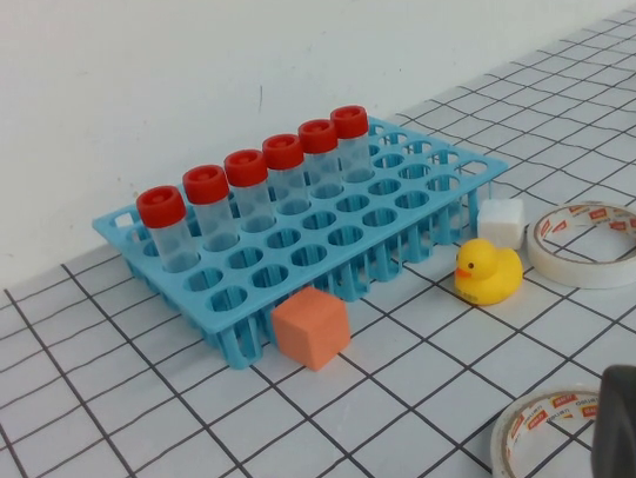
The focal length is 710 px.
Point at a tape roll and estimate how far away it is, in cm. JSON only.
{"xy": [562, 270], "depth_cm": 49.8}
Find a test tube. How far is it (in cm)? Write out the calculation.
Pixel: (160, 205)
Endpoints: (154, 189), (186, 268)
Span in pixels = sqrt((186 - 154)^2 + (268 - 189)^2) = 85 px
Physical span: about 5.7 cm
Distance from the camera = focal length * physical span / span in pixels = 710 * 5.7 / 85 = 47.6 cm
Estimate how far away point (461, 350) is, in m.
0.454
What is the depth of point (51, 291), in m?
0.568
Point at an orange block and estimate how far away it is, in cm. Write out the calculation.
Pixel: (312, 329)
Endpoints: (282, 352), (341, 300)
Span in pixels = sqrt((341 - 282)^2 + (352 - 300)^2) = 79 px
Physical span: about 5.2 cm
Distance from the camera = focal length * physical span / span in pixels = 710 * 5.2 / 79 = 46.7 cm
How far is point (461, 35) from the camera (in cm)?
83.9
